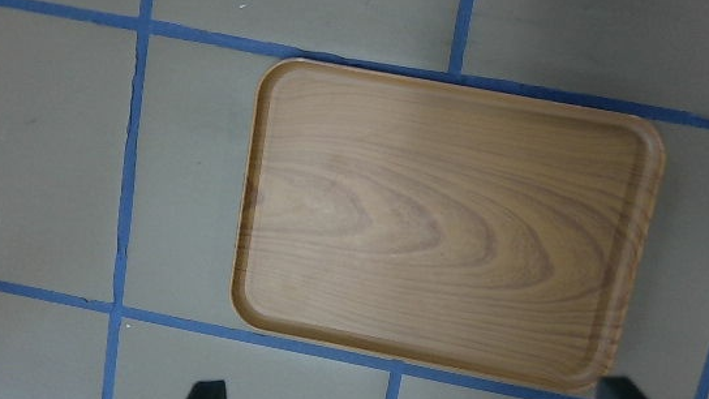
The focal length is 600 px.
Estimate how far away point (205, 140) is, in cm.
47.9
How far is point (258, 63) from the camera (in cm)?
46.5
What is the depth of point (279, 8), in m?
0.46
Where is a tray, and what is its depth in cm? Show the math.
Location: (433, 223)
Opposite edges: (245, 191), (638, 260)
Size in the image = √((638 - 245)² + (260 - 191)²) = 399 px
Real size ≈ 30.9 cm
Distance from the camera = focal length × real size / size in the image = 600 × 30.9 / 399 = 46.5 cm
